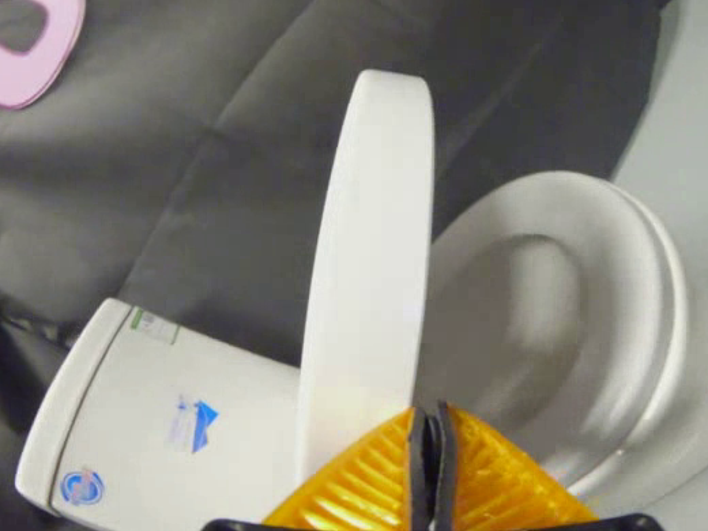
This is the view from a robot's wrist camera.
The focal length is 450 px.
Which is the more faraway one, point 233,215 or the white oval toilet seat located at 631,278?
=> point 233,215
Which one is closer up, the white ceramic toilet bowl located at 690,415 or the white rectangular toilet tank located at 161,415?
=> the white ceramic toilet bowl
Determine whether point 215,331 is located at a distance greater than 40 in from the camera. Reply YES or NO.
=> NO
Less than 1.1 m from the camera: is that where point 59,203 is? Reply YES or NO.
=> YES
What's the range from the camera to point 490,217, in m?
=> 0.365 m
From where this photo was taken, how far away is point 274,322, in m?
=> 0.768 m
